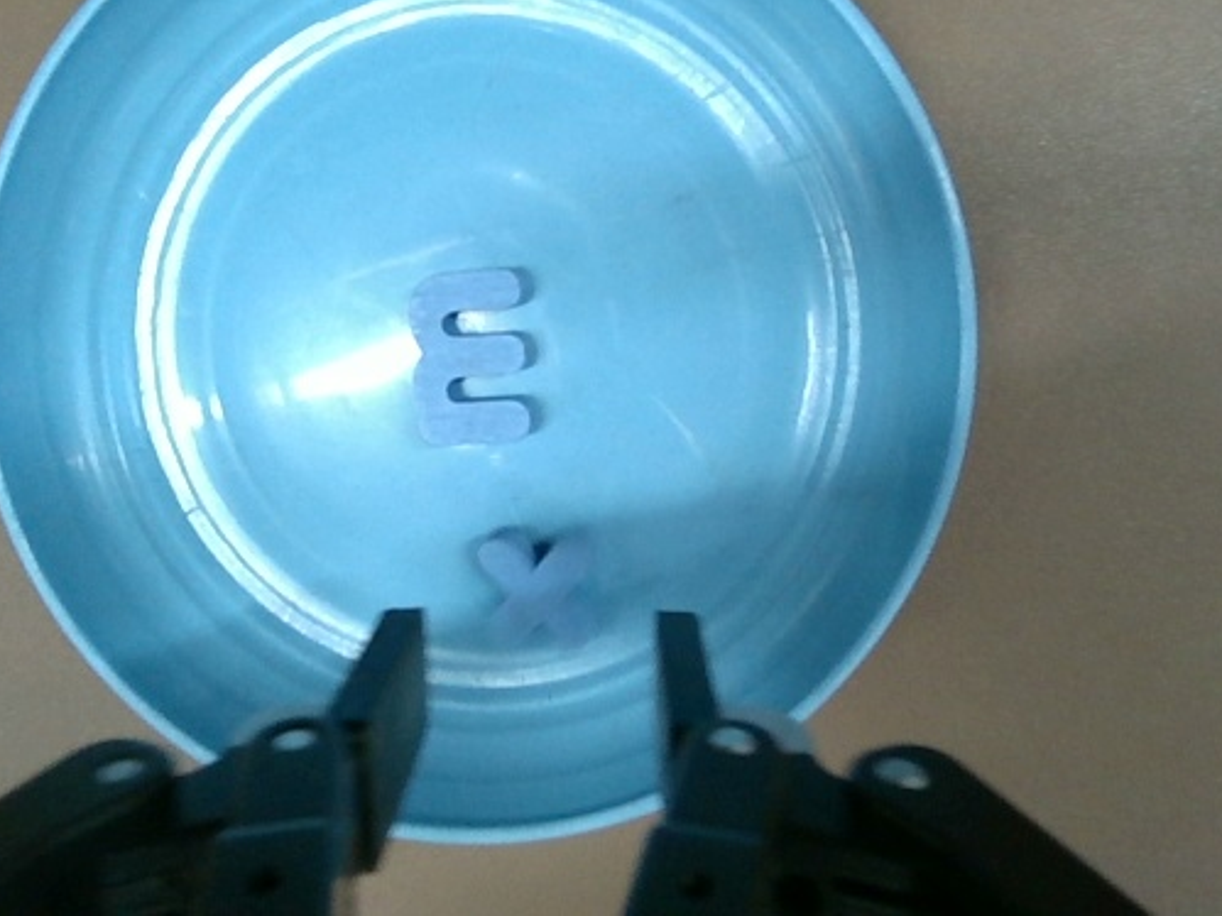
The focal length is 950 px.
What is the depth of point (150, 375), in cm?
20.9
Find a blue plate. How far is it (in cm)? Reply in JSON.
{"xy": [471, 231], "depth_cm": 20.6}
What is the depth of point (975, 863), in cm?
9.4
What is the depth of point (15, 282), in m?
0.195
